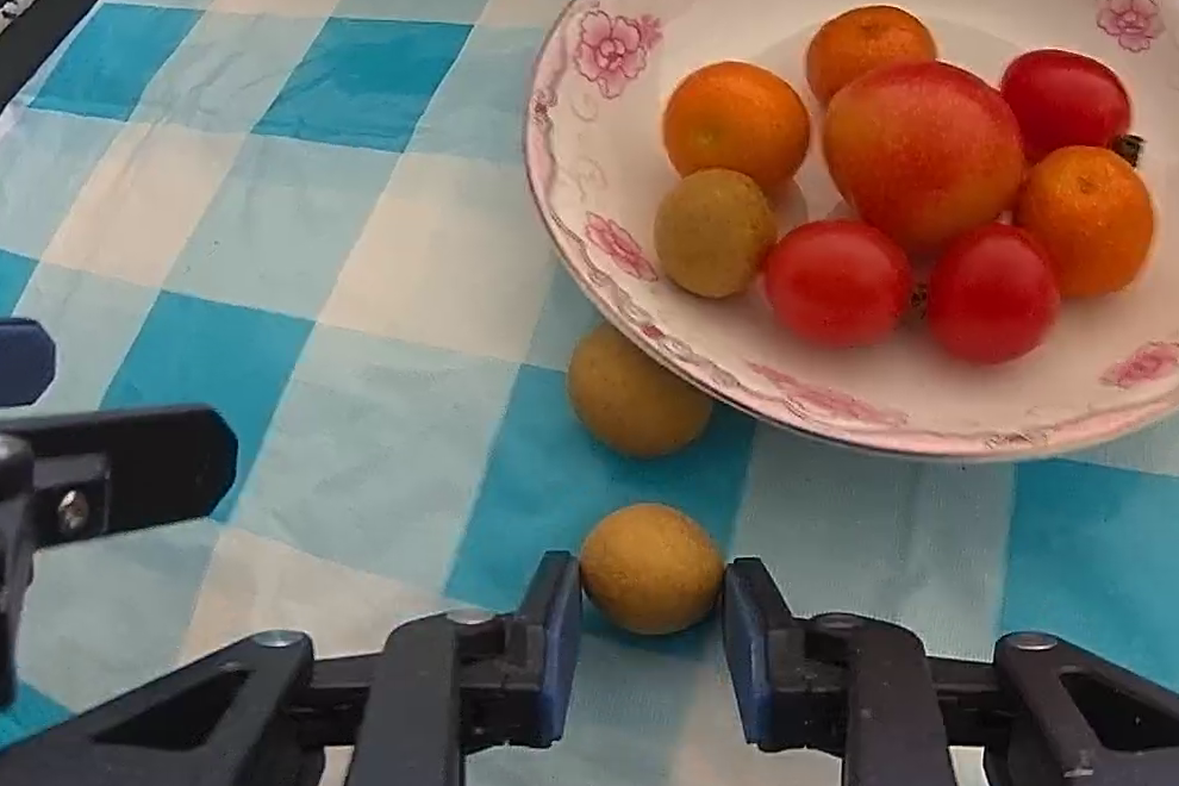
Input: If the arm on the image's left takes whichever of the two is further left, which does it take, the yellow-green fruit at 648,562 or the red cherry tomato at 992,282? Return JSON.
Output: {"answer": "the yellow-green fruit"}
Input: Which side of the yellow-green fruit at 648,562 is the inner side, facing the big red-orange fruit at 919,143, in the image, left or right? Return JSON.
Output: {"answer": "right"}
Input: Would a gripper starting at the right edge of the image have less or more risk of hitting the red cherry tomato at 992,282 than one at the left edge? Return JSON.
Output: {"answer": "more"}
